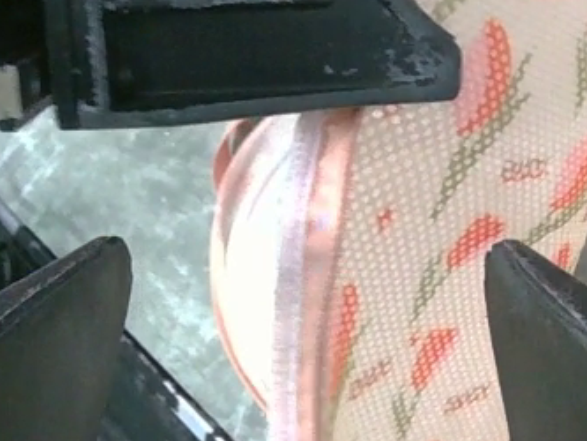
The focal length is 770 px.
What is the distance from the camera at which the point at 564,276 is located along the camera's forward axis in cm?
11.6

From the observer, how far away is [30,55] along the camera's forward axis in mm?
144

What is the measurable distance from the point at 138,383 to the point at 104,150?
0.542 ft

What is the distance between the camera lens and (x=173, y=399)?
0.451 meters

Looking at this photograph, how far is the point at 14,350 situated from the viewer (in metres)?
0.100

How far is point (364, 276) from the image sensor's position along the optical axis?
0.184m

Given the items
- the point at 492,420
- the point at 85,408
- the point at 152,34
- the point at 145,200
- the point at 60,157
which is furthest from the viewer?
the point at 60,157

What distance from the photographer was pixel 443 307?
8.25 inches

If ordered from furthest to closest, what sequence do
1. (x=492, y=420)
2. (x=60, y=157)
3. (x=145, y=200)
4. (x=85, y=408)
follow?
(x=60, y=157) > (x=145, y=200) > (x=492, y=420) > (x=85, y=408)

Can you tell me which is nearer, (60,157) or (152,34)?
(152,34)

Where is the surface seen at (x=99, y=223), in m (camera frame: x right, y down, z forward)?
(-0.131, 0.001, 0.528)

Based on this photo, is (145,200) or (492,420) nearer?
(492,420)

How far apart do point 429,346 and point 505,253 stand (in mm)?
85

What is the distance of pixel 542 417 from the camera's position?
0.109m

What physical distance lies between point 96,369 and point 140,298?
1.179 ft

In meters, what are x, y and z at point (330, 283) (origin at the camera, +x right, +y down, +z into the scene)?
(0.009, 0.014, 0.175)

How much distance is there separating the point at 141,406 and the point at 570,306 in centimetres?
39.7

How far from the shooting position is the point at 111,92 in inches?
5.95

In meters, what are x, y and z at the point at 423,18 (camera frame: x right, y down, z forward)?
(0.029, -0.044, 0.164)

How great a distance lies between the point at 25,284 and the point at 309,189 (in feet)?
0.231

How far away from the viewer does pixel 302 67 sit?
0.536ft

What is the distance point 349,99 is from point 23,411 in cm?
9.2

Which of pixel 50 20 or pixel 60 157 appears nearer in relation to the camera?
pixel 50 20
